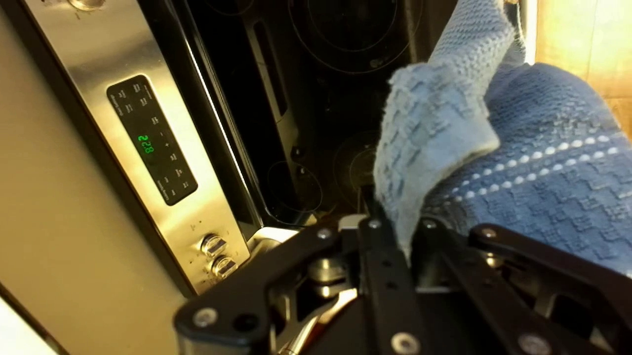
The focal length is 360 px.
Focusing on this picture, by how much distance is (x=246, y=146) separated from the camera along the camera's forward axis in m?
0.895

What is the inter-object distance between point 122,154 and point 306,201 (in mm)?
437

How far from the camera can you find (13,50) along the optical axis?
54.8cm

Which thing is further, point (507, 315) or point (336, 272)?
point (336, 272)

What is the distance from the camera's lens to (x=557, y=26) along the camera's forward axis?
4.162 feet

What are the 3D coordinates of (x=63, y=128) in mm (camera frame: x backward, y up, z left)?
(-617, 84, 433)

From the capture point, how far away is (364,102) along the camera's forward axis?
66.7 centimetres

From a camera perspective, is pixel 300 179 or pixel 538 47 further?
pixel 538 47

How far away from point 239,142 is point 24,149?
1.323 ft

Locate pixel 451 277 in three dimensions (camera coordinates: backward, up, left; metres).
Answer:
(-0.099, -0.027, -0.036)

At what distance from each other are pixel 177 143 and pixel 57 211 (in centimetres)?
23.3

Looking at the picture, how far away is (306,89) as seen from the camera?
71.2 cm

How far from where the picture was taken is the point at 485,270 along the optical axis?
0.097 m

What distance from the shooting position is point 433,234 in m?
0.125

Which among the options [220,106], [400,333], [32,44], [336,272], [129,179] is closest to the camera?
[400,333]

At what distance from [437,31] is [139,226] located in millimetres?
656

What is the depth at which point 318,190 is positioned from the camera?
866mm
